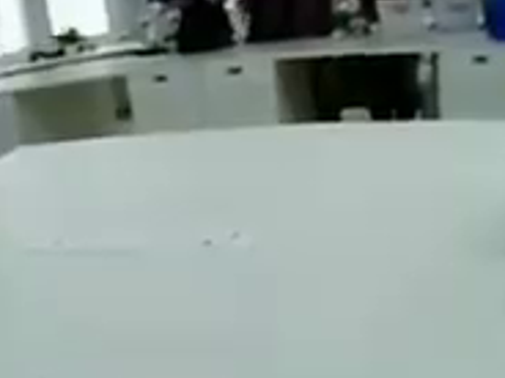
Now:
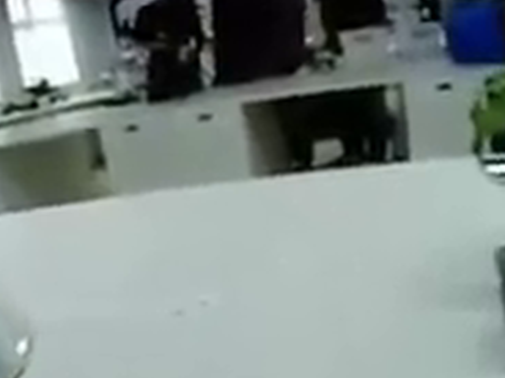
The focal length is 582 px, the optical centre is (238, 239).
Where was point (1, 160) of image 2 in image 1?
[24, 101]
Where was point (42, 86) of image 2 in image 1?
[71, 35]
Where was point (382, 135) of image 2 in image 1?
[412, 106]
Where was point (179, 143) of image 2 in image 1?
[208, 96]
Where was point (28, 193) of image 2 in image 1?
[51, 131]
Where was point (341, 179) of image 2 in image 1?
[383, 130]
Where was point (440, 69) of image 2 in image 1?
[477, 42]
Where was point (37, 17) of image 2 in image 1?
out of view
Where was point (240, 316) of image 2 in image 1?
[275, 250]
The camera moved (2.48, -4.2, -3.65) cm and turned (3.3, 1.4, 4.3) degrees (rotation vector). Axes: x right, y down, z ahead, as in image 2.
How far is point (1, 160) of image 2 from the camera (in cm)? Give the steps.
In image 1: (24, 101)
Lens distortion: too large to triangulate
Depth by eye ≈ 313.5 cm
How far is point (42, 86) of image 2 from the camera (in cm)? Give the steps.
In image 1: (71, 35)
Lens distortion: too large to triangulate
Depth by eye ≈ 451.3 cm
